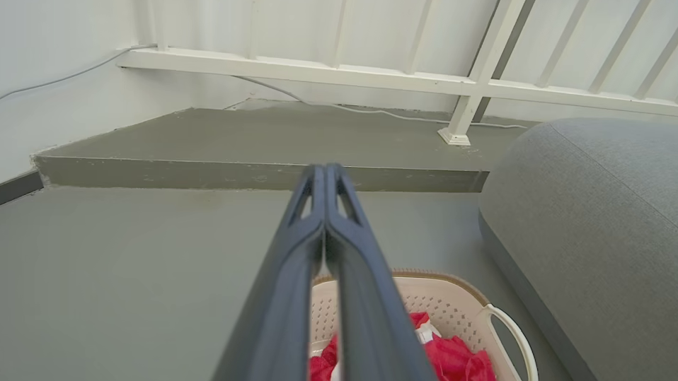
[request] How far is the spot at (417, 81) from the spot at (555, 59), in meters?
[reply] about 0.387 meters
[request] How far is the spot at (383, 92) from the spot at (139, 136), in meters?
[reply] about 0.689 meters
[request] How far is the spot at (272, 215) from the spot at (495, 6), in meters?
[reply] about 0.883 meters
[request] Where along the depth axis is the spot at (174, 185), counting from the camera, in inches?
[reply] about 28.8 inches
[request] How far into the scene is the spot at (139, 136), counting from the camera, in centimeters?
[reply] about 73.6 centimeters
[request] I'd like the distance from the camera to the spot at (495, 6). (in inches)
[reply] about 39.1 inches
